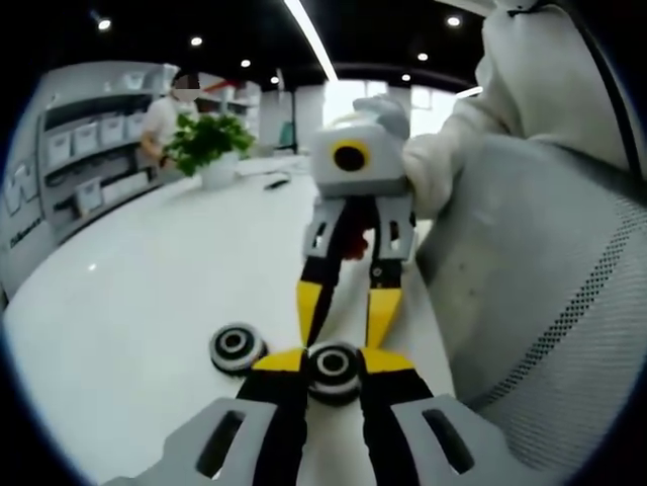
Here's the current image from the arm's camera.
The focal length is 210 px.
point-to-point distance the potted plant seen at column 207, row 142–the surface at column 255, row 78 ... 471.1 cm.
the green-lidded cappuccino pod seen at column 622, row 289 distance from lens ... No green-lidded cappuccino pod in this image.
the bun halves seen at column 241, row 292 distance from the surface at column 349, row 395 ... Not visible.
